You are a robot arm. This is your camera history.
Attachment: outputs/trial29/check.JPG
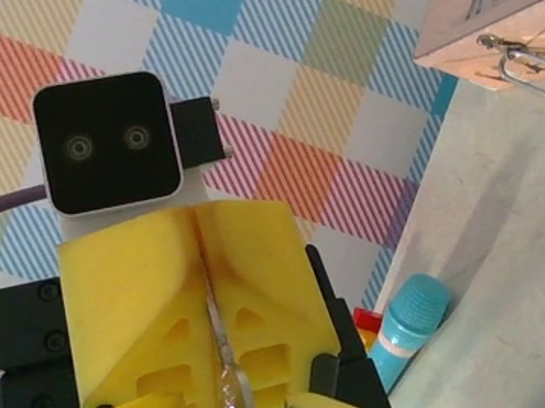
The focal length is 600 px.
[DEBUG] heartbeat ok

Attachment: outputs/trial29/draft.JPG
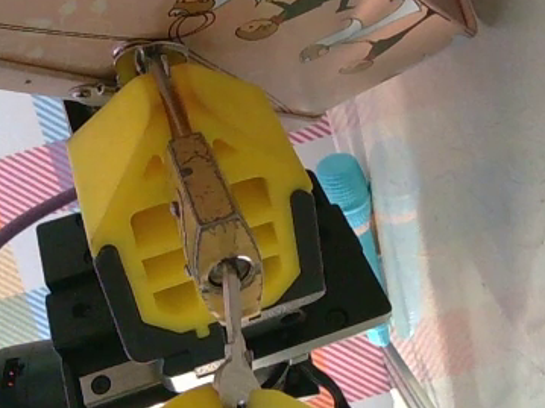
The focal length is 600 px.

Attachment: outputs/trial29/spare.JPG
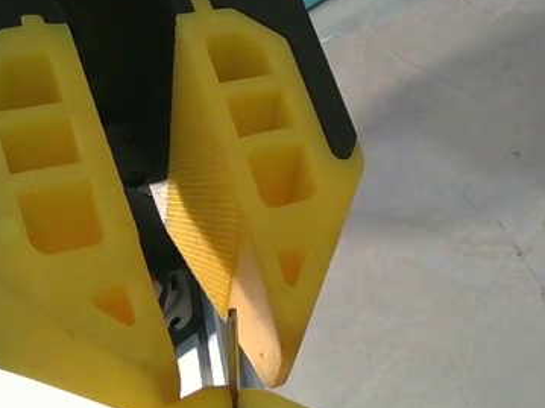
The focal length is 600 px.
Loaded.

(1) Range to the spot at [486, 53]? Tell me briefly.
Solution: 35.0 cm from the camera.
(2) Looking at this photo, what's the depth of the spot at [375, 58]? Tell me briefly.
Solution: Depth: 41.8 cm.
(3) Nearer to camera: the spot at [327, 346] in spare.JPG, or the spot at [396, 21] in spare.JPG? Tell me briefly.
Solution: Should be the spot at [327, 346] in spare.JPG.
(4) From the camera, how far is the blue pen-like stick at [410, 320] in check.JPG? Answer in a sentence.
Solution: It's roughly 52.2 cm from the lens.
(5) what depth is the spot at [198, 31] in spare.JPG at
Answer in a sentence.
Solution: I'd say 10.6 cm.
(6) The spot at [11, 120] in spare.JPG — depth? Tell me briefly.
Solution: Maybe 8.7 cm.
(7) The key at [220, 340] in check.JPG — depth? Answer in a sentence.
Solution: The camera is 9.8 cm from the key at [220, 340] in check.JPG.
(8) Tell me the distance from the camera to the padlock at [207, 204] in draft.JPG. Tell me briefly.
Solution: Roughly 10.8 cm from the viewpoint.
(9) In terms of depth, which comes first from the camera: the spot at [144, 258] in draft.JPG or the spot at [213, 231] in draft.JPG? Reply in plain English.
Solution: The spot at [213, 231] in draft.JPG, by the look of it.
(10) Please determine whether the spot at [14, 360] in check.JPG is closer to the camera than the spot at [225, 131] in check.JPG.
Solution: Yes.
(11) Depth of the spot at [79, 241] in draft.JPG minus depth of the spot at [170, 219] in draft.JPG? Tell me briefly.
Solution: Roughly 5.4 cm farther from the camera.
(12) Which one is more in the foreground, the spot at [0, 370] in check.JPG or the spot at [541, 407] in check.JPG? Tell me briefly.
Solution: Looks like the spot at [0, 370] in check.JPG.
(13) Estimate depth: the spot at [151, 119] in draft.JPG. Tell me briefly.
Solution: Around 12.4 cm.
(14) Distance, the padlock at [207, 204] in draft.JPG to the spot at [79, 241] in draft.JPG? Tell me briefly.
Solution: About 9.6 cm, straight-line.
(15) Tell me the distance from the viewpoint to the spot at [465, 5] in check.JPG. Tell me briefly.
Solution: 49.9 cm from the camera.
